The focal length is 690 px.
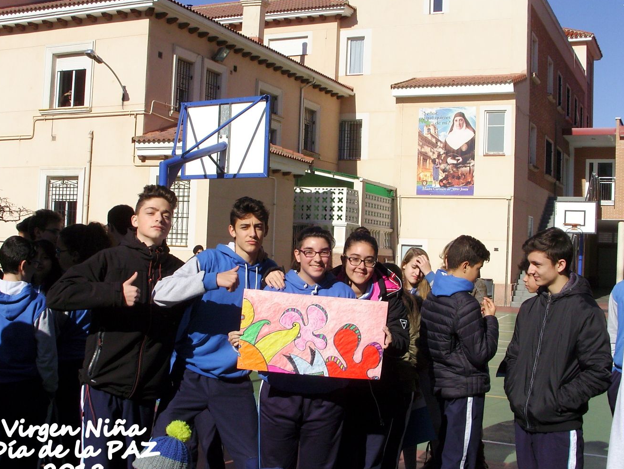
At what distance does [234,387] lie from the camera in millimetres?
4221

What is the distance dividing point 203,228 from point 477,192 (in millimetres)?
12559

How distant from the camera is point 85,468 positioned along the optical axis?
3962 mm

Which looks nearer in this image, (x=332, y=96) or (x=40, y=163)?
(x=40, y=163)

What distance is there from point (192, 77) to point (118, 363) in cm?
1783

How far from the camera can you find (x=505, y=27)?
27566mm

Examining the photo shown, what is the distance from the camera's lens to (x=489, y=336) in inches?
178

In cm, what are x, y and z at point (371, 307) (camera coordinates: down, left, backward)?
(42, -34, -394)

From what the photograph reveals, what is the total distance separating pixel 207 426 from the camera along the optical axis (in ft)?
14.0

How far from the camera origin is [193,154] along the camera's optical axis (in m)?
13.2

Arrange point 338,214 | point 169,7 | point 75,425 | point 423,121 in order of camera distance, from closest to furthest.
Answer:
point 75,425 → point 169,7 → point 338,214 → point 423,121

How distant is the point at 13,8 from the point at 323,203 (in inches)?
440

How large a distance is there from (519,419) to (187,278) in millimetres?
2101

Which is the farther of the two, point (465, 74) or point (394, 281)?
point (465, 74)

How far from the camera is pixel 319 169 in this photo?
25.4 meters

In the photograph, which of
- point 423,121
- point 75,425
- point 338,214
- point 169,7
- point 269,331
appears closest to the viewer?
point 269,331

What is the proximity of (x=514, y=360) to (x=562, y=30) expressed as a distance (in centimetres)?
3443

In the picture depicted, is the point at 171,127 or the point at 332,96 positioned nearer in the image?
the point at 171,127

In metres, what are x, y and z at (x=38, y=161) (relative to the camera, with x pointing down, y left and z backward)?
(-2.11, 7.97, -20.34)

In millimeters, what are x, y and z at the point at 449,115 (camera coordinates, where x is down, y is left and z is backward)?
(-4619, -5379, -27002)

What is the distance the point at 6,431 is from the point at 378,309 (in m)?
2.52

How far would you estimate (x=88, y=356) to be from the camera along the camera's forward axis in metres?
3.98

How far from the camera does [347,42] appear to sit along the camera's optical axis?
30.0 metres
